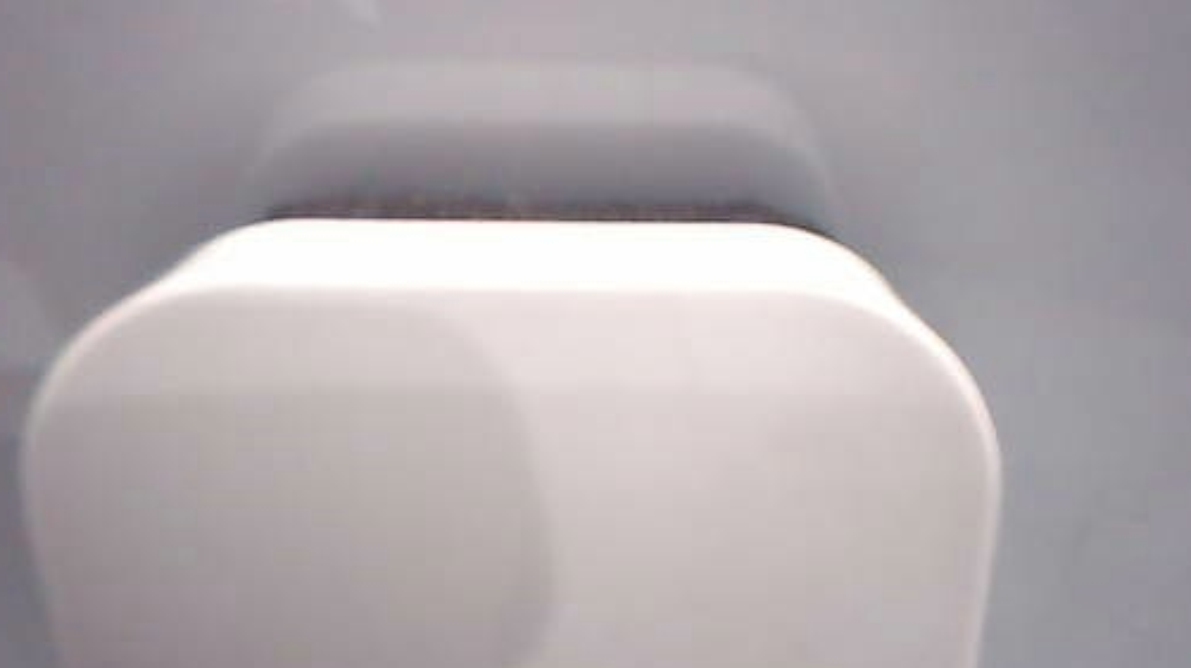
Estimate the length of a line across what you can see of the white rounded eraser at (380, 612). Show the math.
Physical size ≈ 5.9 cm
Edge pixels: (51, 612), (980, 612)
Apparent size = 980 - 51 = 929 px
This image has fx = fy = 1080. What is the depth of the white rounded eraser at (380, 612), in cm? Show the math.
Distance from the camera = focal length * physical size / apparent size = 1080 * 5.9 / 929 = 6.9 cm
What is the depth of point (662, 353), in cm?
6.4
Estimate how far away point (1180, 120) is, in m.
0.090
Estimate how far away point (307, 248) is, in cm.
6.8
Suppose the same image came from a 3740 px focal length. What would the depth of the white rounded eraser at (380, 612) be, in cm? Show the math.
Distance from the camera = focal length * physical size / apparent size = 3740 * 5.9 / 929 = 23.8 cm
